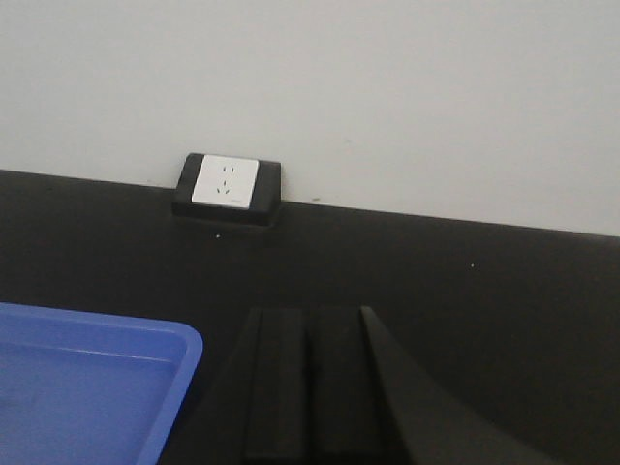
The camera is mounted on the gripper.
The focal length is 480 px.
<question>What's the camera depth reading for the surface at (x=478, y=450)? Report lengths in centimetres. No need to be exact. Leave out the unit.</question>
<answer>6</answer>
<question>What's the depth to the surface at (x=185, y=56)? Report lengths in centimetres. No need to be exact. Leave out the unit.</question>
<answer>69</answer>
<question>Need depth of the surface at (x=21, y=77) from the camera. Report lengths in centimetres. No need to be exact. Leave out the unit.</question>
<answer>74</answer>
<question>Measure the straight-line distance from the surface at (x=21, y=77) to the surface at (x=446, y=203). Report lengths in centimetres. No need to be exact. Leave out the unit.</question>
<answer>68</answer>
